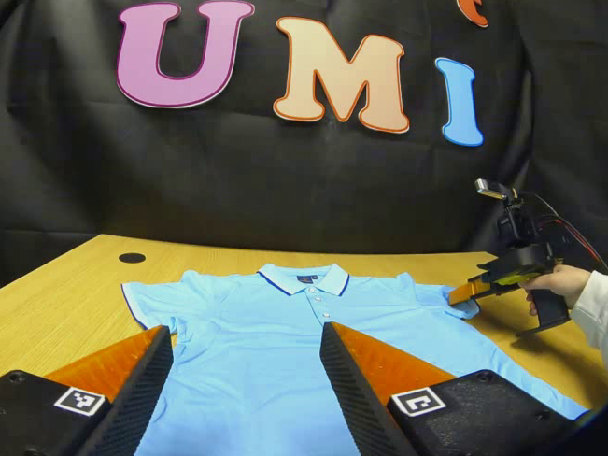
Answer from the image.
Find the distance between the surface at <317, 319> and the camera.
39.0 centimetres
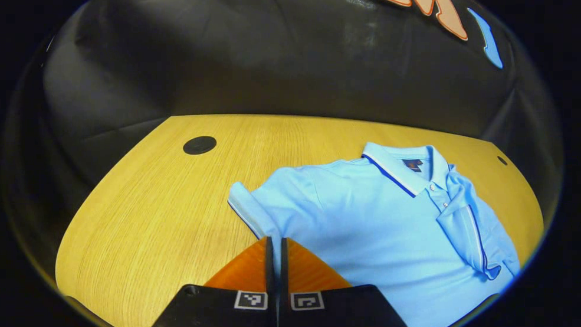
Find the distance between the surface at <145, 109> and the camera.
29.6 centimetres
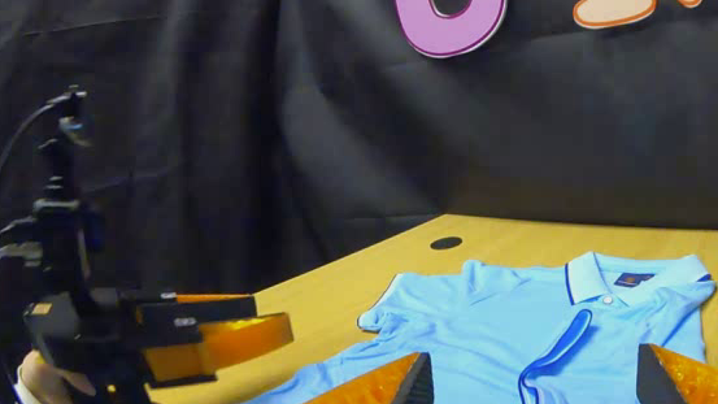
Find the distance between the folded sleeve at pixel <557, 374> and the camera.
27.8 centimetres
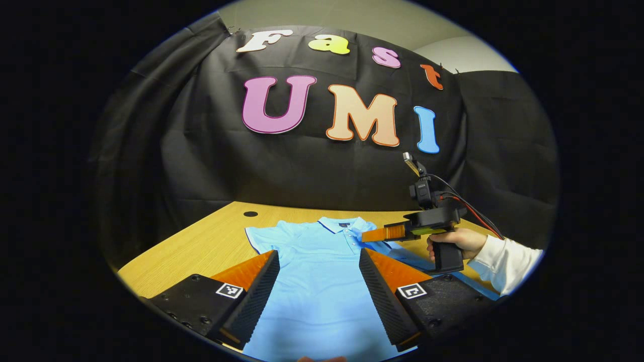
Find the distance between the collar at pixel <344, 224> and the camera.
50.5 centimetres
